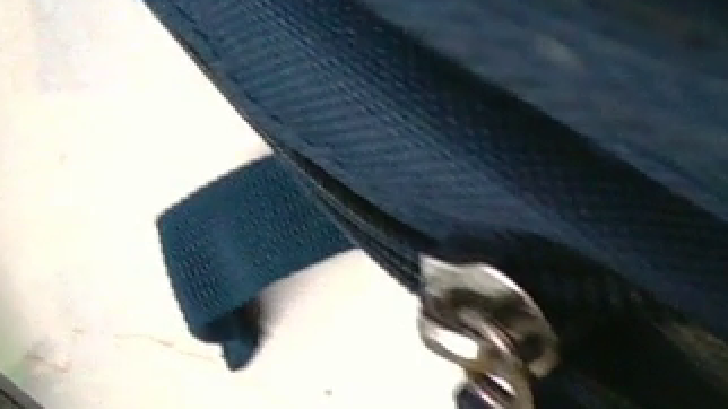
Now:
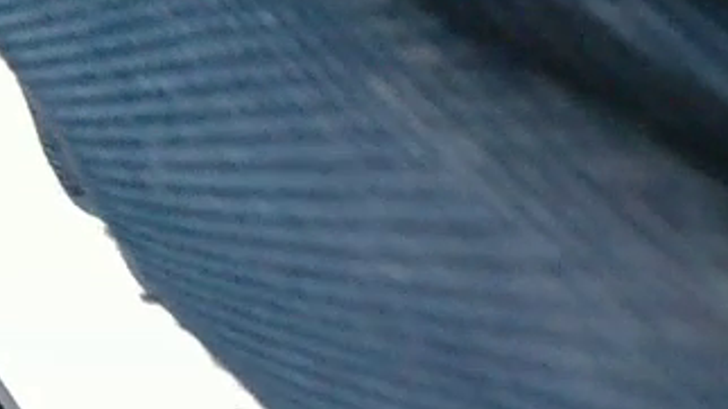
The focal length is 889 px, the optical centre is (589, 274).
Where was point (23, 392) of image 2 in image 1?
out of view
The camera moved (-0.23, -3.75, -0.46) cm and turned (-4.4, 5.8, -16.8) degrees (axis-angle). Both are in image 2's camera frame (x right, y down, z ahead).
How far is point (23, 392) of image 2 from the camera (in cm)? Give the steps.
Same point in image 1: out of view, so can't triangulate
Depth ≈ 25.2 cm
